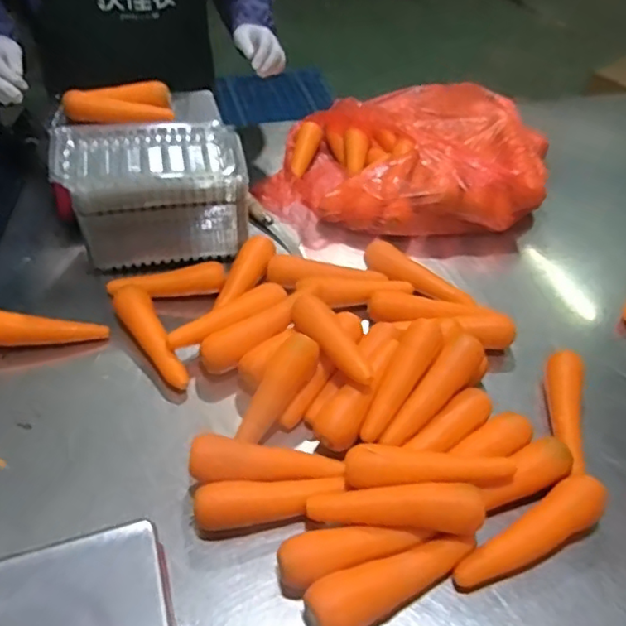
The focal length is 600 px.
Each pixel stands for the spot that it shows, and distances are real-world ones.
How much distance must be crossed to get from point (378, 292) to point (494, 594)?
407mm

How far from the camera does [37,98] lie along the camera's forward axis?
1223 mm

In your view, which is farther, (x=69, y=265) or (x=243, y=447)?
(x=69, y=265)

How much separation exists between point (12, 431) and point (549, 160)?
44.02 inches

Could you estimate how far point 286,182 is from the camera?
3.571 feet

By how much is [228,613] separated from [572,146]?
3.920ft

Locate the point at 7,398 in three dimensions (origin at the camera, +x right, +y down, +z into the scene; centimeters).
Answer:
(-37.7, 10.6, 73.8)

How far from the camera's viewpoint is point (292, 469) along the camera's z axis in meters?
0.640

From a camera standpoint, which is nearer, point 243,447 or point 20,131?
point 243,447

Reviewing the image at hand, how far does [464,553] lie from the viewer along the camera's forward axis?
0.588 meters

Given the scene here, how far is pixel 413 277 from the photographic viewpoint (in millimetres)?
888

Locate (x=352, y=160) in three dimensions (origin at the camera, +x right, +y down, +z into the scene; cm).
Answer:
(7.2, -28.1, 109.8)

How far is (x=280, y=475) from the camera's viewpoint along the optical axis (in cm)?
63.4

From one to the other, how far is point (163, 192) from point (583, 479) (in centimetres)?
64.3

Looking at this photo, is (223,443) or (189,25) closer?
(223,443)

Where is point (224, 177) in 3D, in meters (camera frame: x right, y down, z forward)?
(-0.127, -0.195, 0.861)

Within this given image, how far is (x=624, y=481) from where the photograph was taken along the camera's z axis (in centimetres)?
69.8

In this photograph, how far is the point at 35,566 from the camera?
1.575 feet

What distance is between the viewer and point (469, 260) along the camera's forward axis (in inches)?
39.61

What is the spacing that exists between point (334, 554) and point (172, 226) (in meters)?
0.531

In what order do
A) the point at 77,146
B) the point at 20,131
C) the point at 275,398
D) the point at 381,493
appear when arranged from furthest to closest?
1. the point at 20,131
2. the point at 77,146
3. the point at 275,398
4. the point at 381,493

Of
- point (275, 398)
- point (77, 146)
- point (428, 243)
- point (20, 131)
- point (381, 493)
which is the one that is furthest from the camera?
point (20, 131)

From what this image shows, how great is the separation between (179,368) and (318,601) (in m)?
0.349
